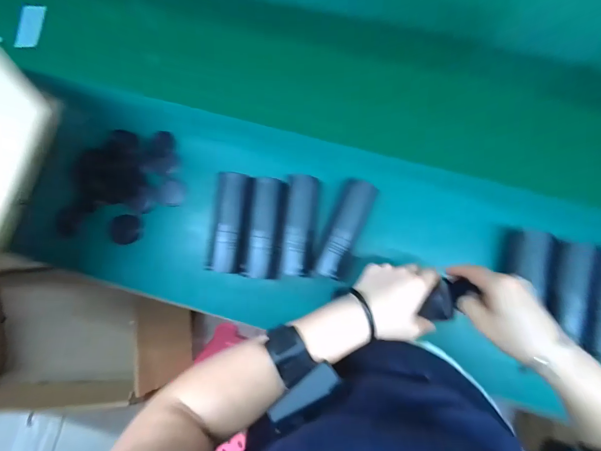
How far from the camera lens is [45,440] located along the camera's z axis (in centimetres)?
121.9

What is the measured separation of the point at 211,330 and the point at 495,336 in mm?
958

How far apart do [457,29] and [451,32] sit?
16 millimetres

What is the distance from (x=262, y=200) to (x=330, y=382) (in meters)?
0.304

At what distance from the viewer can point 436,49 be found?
888 mm

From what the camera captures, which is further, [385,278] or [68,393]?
[68,393]

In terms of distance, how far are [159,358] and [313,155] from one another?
75.3 centimetres

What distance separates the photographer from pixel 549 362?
0.271m

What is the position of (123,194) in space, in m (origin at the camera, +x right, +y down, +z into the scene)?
(-0.307, -0.053, 0.526)

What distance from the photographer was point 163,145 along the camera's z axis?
0.543 metres

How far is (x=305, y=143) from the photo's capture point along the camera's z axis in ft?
2.295

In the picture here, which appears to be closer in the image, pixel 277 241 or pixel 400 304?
pixel 400 304

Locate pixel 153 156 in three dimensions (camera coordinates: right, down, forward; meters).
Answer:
(-0.261, -0.122, 0.537)

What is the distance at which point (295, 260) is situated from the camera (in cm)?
47.2

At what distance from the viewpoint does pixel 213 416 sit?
0.264 metres

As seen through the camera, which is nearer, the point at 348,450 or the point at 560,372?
the point at 348,450

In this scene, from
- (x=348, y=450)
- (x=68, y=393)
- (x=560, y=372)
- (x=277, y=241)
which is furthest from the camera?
(x=68, y=393)

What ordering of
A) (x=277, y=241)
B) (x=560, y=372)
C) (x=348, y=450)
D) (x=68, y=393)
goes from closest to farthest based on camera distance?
(x=348, y=450), (x=560, y=372), (x=277, y=241), (x=68, y=393)

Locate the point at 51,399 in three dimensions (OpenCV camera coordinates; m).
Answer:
(-0.643, 0.450, 0.783)

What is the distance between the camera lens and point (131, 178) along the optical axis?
0.527m

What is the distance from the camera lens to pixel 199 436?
0.251m

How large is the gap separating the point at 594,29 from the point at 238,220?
1.469m

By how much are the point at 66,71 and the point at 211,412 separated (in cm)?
73.9
